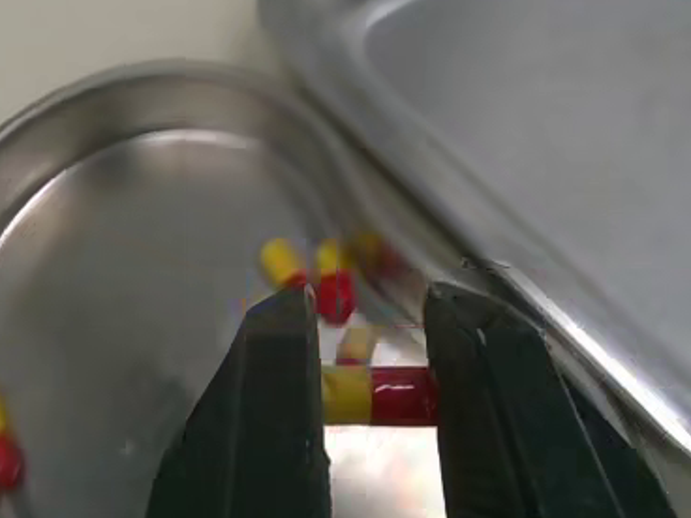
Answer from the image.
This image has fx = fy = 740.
1. How much distance separates the camera from the red-yellow capsule at pixel [380, 393]? Report lengths in cm. Roughly is fine.
The red-yellow capsule at pixel [380, 393] sits about 9 cm away.
2. Work out how far the spot at pixel [98, 389] is from the camera's viewpoint. Report lengths in cm. Roughly is fine.
17 cm from the camera.
3. Report the depth value at the spot at pixel [421, 239]. Report lengths in cm. Roughly is fine.
The camera is 17 cm from the spot at pixel [421, 239].
4. Please report the distance between the lens and the spot at pixel [459, 12]. Report lengths in cm. Roughly is fine.
23 cm from the camera.
5. Range to the spot at pixel [650, 485]? Report lengths in cm. Roughly is fine.
Roughly 7 cm from the viewpoint.
6. Now find how far the red-yellow capsule at pixel [380, 393] is from the spot at pixel [421, 239]. Report lengths in cm. Roughly is fine.
Approximately 8 cm.
7. Quick one: how much further out is the spot at pixel [192, 228] than the spot at pixel [76, 515]? Report lengths in cm. Roughly is fine.
Approximately 4 cm.
8. Is the spot at pixel [359, 167] less than 40 cm out from the lens? Yes or no?
Yes.
